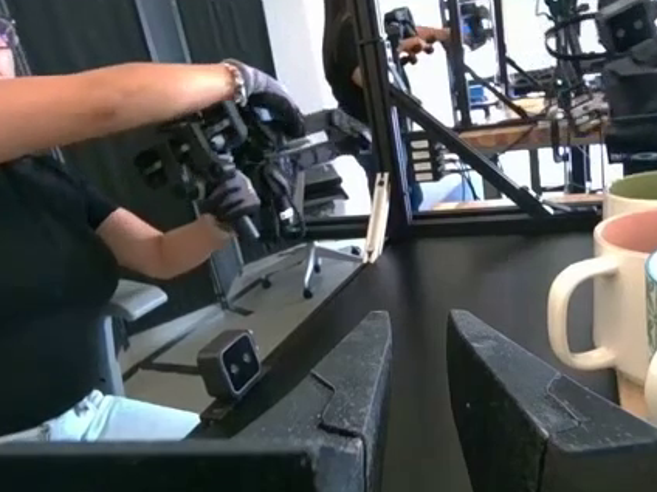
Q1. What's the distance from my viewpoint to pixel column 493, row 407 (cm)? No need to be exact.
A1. Roughly 7 centimeters.

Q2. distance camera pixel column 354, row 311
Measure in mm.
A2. Roughly 499 millimeters.

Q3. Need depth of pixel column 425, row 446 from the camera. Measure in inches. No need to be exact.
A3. Roughly 12 inches.

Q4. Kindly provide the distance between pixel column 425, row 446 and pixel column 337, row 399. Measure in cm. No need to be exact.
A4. Roughly 27 centimeters.

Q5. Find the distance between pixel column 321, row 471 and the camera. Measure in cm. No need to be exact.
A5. Roughly 4 centimeters.

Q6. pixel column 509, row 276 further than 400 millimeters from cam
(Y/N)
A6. Y.

